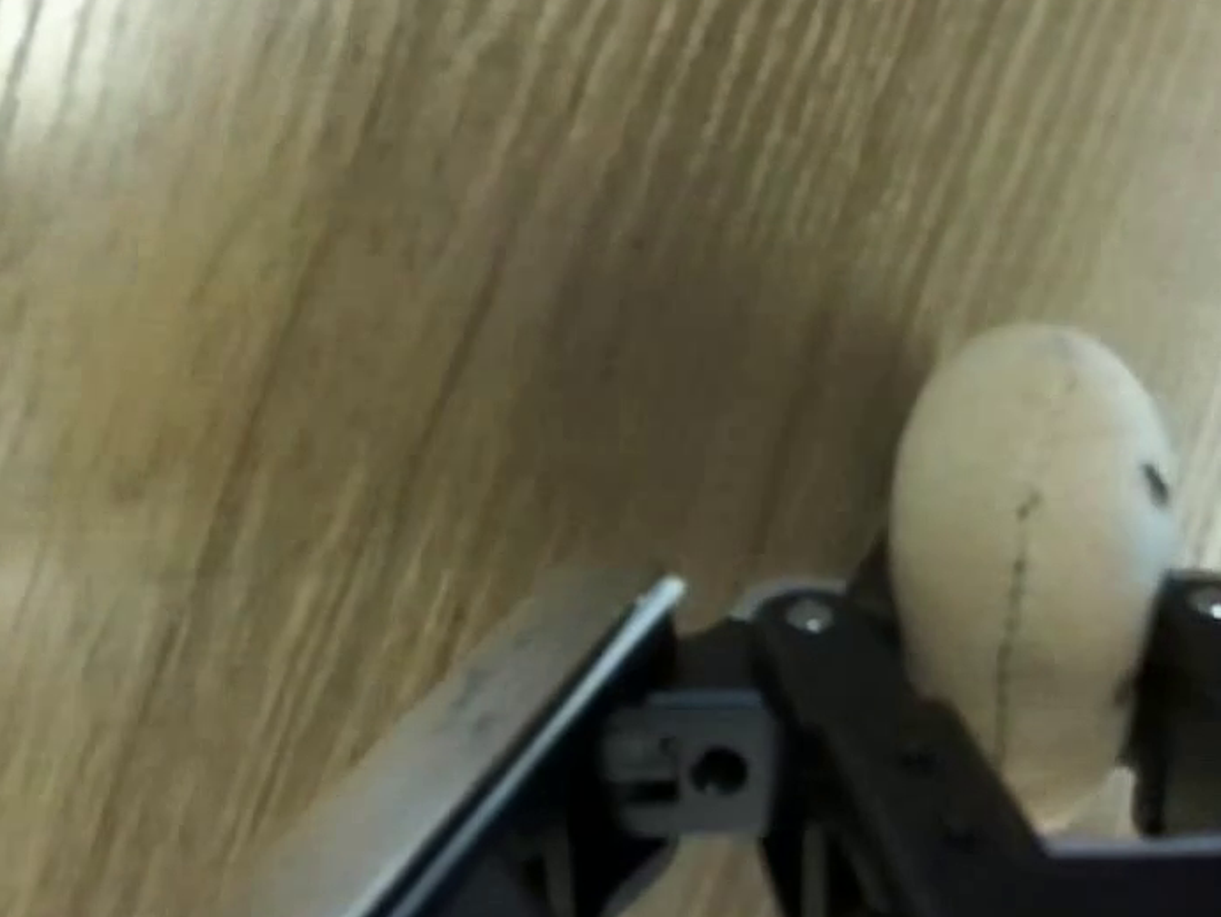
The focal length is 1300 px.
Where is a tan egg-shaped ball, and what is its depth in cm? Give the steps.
Pixel: (1036, 484)
Endpoints: (888, 562), (1160, 592)
Size in the image = √((1160 − 888)² + (592 − 562)²) = 274 px
Physical size ≈ 2.8 cm
Distance = focal length × physical size / size in the image = 1300 × 2.8 / 274 = 13.3 cm
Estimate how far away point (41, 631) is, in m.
0.157
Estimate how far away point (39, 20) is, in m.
0.142
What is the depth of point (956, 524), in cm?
13.5
